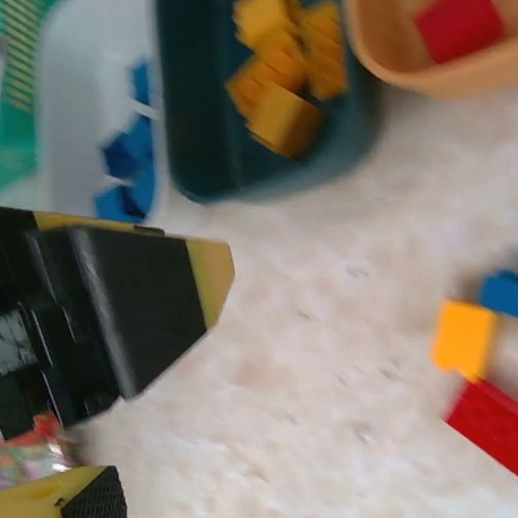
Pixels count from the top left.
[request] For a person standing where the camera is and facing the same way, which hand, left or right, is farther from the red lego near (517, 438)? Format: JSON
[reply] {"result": "left"}
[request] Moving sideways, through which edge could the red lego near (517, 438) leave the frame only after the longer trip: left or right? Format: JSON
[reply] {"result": "left"}
